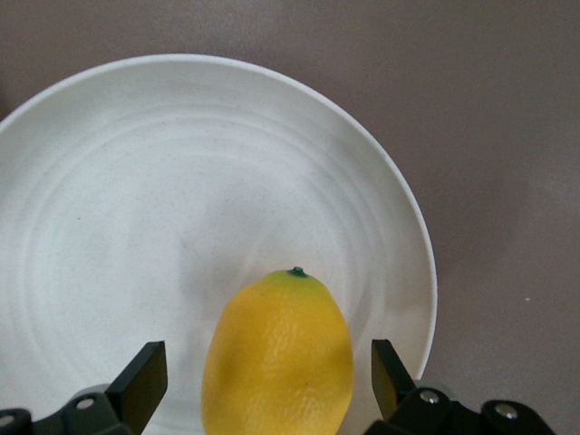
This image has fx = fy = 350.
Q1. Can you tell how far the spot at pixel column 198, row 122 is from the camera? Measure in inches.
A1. Close to 5.9 in.

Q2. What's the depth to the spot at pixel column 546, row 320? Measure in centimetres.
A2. The camera is 19.1 cm from the spot at pixel column 546, row 320.

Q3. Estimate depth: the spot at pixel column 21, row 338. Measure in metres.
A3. Somewhere near 0.162 m.

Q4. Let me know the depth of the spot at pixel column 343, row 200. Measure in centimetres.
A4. Around 16.1 cm.

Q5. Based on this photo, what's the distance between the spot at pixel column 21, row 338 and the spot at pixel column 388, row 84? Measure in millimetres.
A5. Straight line: 210 mm.

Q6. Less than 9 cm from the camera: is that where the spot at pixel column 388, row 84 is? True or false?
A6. False

